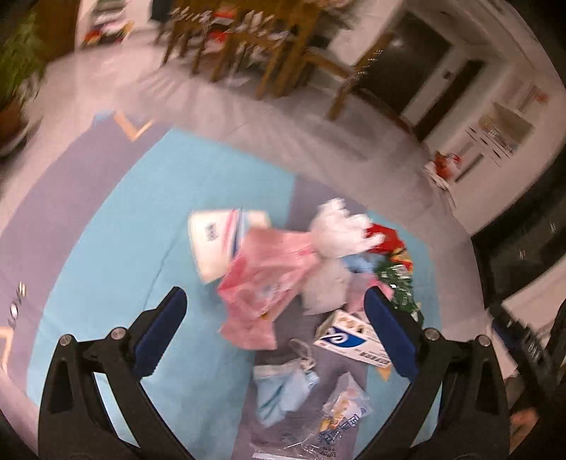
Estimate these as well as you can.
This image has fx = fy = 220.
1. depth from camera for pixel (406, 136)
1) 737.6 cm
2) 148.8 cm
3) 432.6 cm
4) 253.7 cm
4) 253.7 cm
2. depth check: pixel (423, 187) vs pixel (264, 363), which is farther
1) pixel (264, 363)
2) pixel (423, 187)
2) pixel (423, 187)
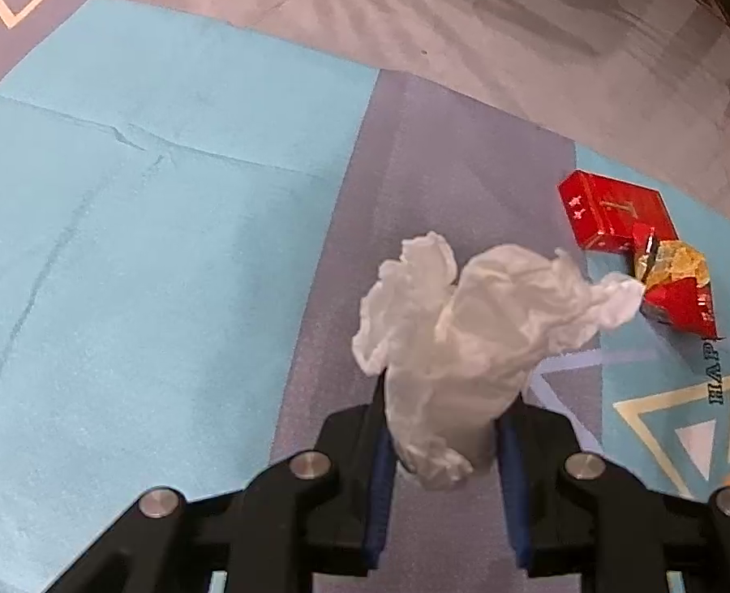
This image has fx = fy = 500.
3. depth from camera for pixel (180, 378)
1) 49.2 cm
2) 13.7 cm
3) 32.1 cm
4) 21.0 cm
4) 21.0 cm
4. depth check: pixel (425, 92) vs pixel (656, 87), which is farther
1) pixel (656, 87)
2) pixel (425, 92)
1) pixel (656, 87)
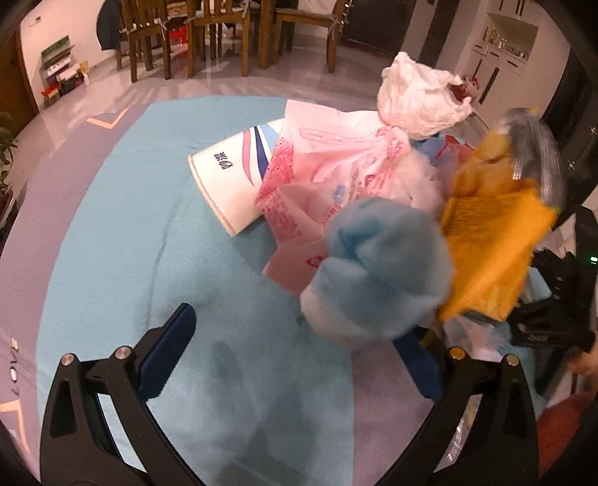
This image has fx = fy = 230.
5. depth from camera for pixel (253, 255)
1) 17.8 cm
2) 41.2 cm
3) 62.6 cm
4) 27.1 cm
1) 17.8 cm
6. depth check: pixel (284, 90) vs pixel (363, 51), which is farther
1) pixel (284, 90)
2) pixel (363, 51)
2) pixel (363, 51)
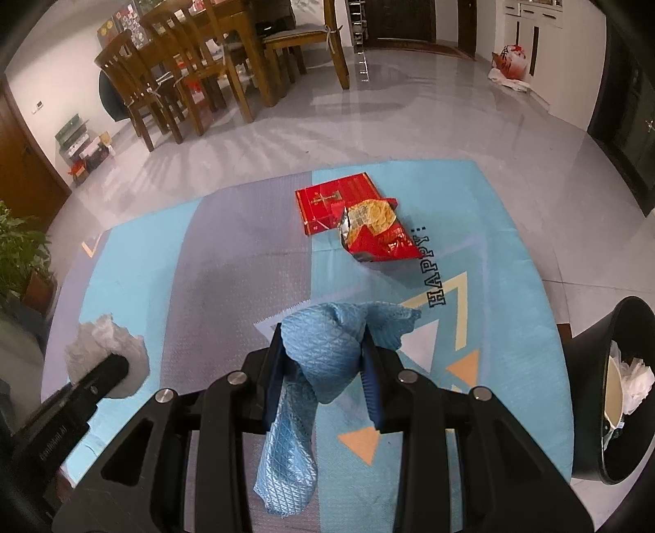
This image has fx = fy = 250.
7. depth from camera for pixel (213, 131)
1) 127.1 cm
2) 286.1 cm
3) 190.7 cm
1) 127.1 cm
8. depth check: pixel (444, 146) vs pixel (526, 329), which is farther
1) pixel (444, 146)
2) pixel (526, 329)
1) pixel (444, 146)
